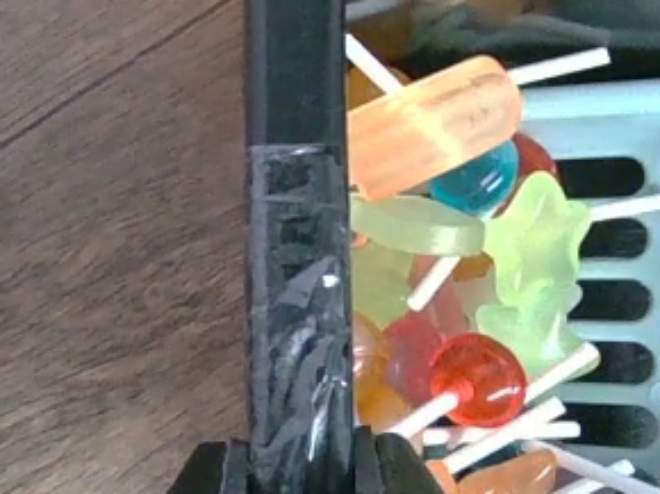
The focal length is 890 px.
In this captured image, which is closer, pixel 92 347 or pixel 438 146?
pixel 438 146

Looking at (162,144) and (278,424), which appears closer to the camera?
(278,424)

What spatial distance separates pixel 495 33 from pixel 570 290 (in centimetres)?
4.7

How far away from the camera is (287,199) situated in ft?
0.28

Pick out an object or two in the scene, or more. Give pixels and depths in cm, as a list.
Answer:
- candies [472, 297]: 14.7 cm

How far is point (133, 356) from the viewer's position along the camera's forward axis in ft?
0.52

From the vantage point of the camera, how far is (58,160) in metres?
0.16

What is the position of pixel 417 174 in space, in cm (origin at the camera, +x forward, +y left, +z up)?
(13.0, -1.3, 1.1)

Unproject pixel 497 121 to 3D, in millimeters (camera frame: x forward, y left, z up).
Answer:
(130, -24, 18)

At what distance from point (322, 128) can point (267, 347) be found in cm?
2.1

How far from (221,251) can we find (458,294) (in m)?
0.04

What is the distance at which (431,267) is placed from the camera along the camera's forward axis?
0.14m

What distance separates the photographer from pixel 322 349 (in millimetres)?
84

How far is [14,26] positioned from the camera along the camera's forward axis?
0.514ft

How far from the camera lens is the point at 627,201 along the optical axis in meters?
0.15

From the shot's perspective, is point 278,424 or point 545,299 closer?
point 278,424

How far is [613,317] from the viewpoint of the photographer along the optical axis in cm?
15.3

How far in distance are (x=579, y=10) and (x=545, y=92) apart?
0.02 m
